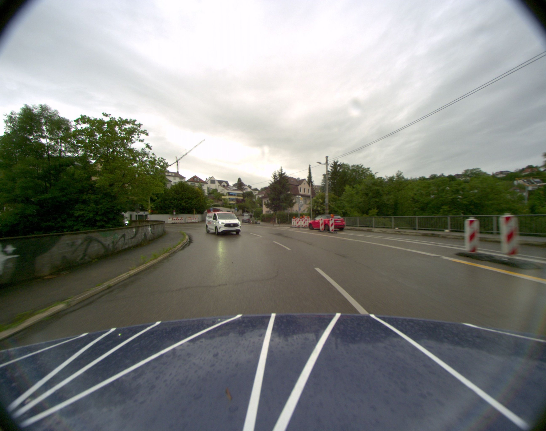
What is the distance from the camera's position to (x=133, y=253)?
8.49 metres

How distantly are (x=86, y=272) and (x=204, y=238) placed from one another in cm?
929

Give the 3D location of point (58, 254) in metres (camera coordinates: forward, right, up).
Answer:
(5.04, -5.65, -0.96)

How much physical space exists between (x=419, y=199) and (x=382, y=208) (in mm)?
7461

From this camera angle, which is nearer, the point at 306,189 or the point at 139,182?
the point at 139,182

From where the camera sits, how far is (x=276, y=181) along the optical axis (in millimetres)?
43967

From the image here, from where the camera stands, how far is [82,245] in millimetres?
5796

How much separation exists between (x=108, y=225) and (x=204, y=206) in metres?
26.8

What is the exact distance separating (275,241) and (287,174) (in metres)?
34.9

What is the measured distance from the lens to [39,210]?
18938 mm

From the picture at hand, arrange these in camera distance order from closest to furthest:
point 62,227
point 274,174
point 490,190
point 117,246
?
point 117,246 → point 62,227 → point 490,190 → point 274,174

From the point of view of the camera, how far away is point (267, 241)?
12.2 meters

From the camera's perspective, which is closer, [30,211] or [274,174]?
[30,211]

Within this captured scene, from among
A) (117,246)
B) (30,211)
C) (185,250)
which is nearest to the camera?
(117,246)

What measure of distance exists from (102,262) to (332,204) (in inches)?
1131

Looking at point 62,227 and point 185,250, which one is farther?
point 62,227

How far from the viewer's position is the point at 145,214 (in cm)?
3943

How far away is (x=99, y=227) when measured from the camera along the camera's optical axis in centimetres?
2164

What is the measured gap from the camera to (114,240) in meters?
7.43

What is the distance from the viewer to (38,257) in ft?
15.0

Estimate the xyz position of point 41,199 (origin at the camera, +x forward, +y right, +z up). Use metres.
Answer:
(18.64, -22.62, 1.80)

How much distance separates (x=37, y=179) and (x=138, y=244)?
19.7 m

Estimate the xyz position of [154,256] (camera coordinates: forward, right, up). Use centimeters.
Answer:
(695, -434, -141)
